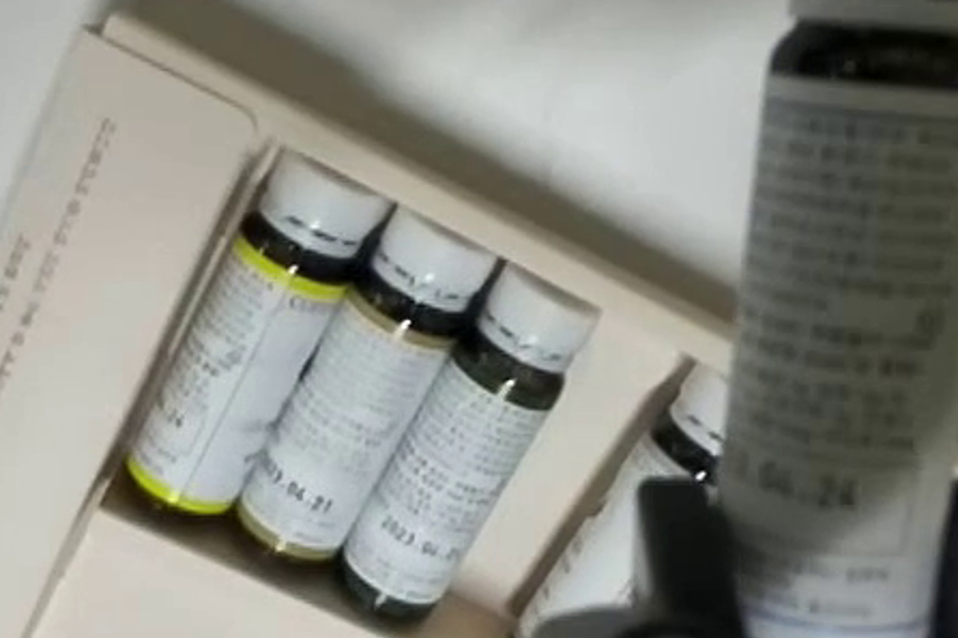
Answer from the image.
what is distance of the bottle at (501, 383) to the camera
(Unit: inches) A rough figure will do.

Roughly 12 in from the viewpoint.

Would you mind estimating how wide the bottle at (501, 383) is? (Unit: inches) A rough figure will do.

1 in, roughly.

Could you tell me how long the bottle at (501, 383) is in the real world? (Unit: inches) A rough figure will do.

3 in, roughly.

